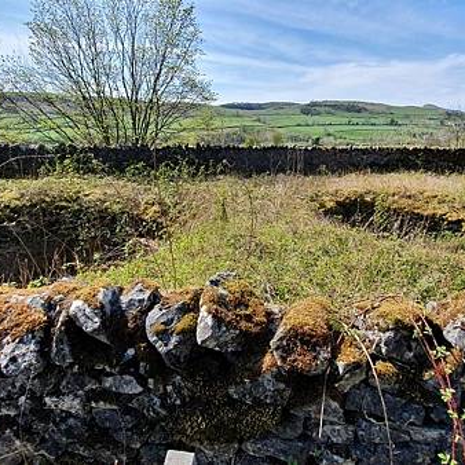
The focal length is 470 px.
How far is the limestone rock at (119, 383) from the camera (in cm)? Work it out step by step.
Edge pixels: (101, 385), (141, 386)
True size ≈ 21.3 cm
Apparent size = √((141 − 101)² + (386 − 385)²) = 40 px
Distance from the camera = focal length × true size / apparent size = 470 × 21.3 / 40 = 250.3 cm
